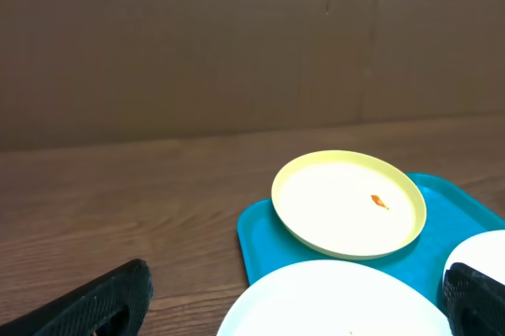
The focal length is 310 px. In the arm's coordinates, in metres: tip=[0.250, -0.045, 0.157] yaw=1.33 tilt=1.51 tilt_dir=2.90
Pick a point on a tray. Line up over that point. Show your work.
Tray: pixel (263, 238)
Where the gripper would land: below the image
Error right in the image ≈ -0.034 m
Error up in the image ≈ 0.197 m
Image right, in the arm's axes = (cos(yaw), sin(yaw)) = (cos(1.33), sin(1.33)) = (0.238, 0.971)
Image up, in the arm's axes = (-sin(yaw), cos(yaw)) = (-0.971, 0.238)
Move = error right × image right + error up × image up = -0.034 × (0.238, 0.971) + 0.197 × (-0.971, 0.238) = (-0.199, 0.014) m
New position = tip + move = (0.250, -0.045) + (-0.199, 0.014) = (0.051, -0.031) m
Distance to move = √((-0.199)² + 0.014²) = 0.199 m
Lined up already (within 0.02 m)? 0.199 ≥ 0.02, so no
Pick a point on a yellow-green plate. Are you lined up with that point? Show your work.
Yellow-green plate: pixel (348, 202)
Where the gripper would land: below the image
Error right in the image ≈ 0.069 m
Error up in the image ≈ 0.252 m
Image right, in the arm's axes = (cos(yaw), sin(yaw)) = (cos(1.33), sin(1.33)) = (0.238, 0.971)
Image up, in the arm's axes = (-sin(yaw), cos(yaw)) = (-0.971, 0.238)
Move = error right × image right + error up × image up = 0.069 × (0.238, 0.971) + 0.252 × (-0.971, 0.238) = (-0.228, 0.127) m
New position = tip + move = (0.250, -0.045) + (-0.228, 0.127) = (0.022, 0.082) m
Distance to move = √((-0.228)² + 0.127²) = 0.261 m
Lined up (within 0.02 m)? 0.261 ≥ 0.02, so no
